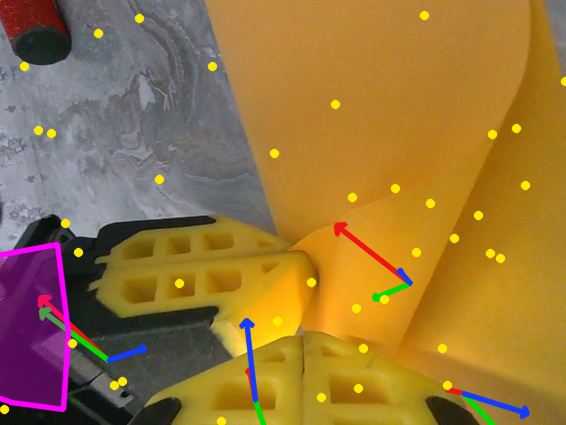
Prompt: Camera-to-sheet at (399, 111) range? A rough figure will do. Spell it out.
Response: Nine centimetres.

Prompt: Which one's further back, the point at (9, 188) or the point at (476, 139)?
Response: The point at (9, 188).

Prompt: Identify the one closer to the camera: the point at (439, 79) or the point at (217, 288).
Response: The point at (439, 79).

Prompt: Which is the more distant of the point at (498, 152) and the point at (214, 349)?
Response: The point at (214, 349).

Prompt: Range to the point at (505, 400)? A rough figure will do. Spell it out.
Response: Nine centimetres.

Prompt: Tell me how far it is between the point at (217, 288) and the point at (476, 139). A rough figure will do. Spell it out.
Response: Eight centimetres.

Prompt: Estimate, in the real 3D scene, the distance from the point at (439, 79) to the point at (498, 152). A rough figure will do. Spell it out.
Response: Two centimetres.

